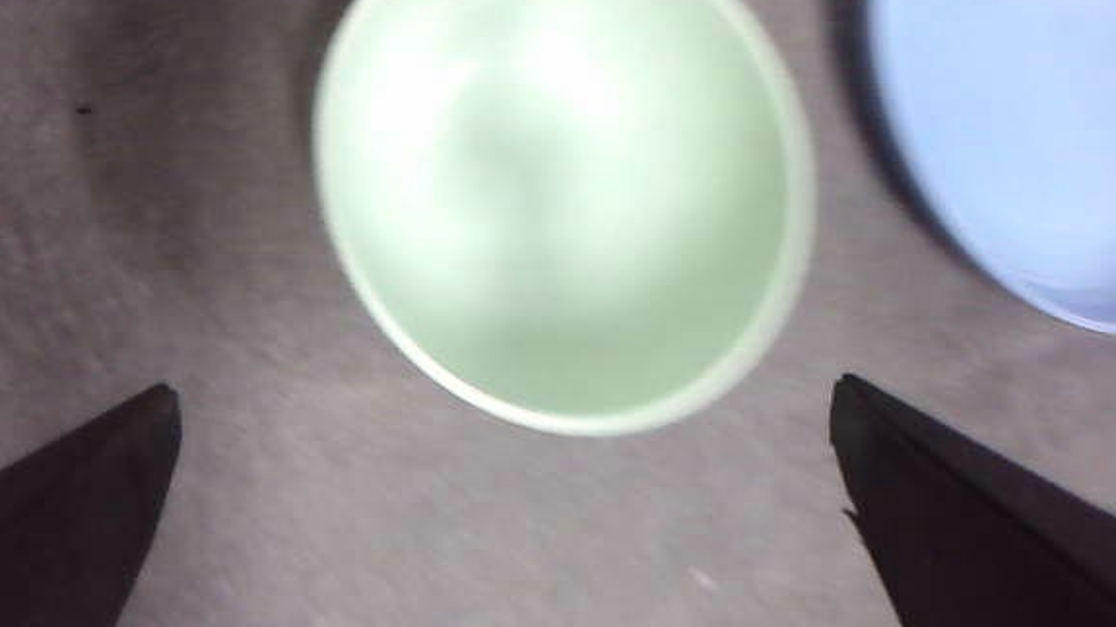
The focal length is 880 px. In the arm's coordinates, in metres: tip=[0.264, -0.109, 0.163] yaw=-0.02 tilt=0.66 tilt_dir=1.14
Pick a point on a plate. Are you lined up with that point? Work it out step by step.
Plate: pixel (1010, 57)
Going straight down, the gripper lands at: (368, 408)
Gap right in the image ≈ 0.246 m
Gap up in the image ≈ 0.133 m
Image right, in the arm's axes = (cos(yaw), sin(yaw)) = (cos(-0.02), sin(-0.02)) = (1.000, -0.020)
Image up, in the arm's axes = (-sin(yaw), cos(yaw)) = (0.020, 1.000)
Move = gap right * image right + gap up * image up = 0.246 * (1.000, -0.020) + 0.133 * (0.020, 1.000) = (0.249, 0.128) m
Goal = tip + move = (0.264, -0.109) + (0.249, 0.128) = (0.513, 0.019) m
Distance to move = sqrt(0.249^2 + 0.128^2) = 0.280 m
Lined up (within 0.02 m)? 0.280 >= 0.02, so no
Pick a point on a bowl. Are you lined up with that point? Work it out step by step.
Bowl: pixel (563, 169)
Going straight down, the gripper lands at: (368, 408)
Gap right in the image ≈ 0.062 m
Gap up in the image ≈ 0.075 m
Image right, in the arm's axes = (cos(yaw), sin(yaw)) = (cos(-0.02), sin(-0.02)) = (1.000, -0.020)
Image up, in the arm's axes = (-sin(yaw), cos(yaw)) = (0.020, 1.000)
Move = gap right * image right + gap up * image up = 0.062 * (1.000, -0.020) + 0.075 * (0.020, 1.000) = (0.064, 0.074) m
Goal = tip + move = (0.264, -0.109) + (0.064, 0.074) = (0.328, -0.035) m
Distance to move = sqrt(0.064^2 + 0.074^2) = 0.098 m
Lined up (within 0.02 m)? 0.098 >= 0.02, so no
